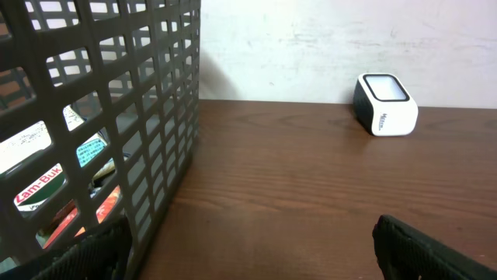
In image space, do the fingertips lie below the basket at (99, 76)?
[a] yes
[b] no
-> a
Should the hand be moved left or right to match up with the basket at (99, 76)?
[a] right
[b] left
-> b
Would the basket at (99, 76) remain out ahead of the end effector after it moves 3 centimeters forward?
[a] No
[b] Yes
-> b
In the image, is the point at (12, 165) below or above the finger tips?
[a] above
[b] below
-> a
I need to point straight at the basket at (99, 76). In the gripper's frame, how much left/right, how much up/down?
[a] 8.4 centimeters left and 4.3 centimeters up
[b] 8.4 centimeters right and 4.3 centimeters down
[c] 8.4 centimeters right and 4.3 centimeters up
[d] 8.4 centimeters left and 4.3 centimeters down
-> a
